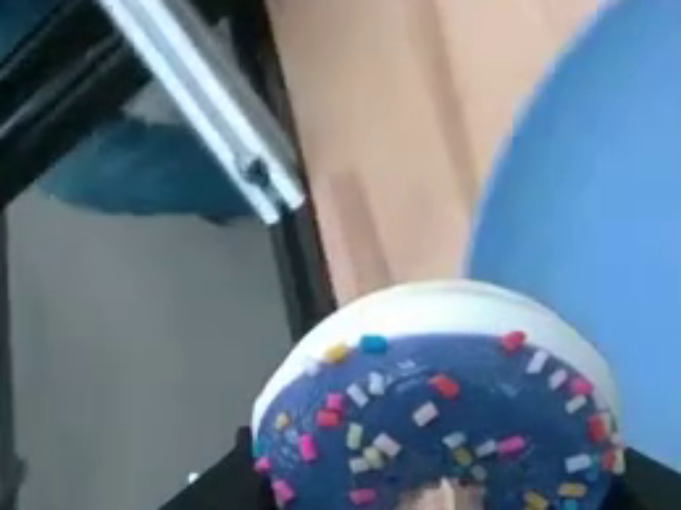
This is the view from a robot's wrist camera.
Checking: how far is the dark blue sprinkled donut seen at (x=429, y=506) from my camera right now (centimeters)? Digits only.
8.7

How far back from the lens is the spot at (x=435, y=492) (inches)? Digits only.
3.4

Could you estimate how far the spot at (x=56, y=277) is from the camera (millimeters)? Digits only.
1809

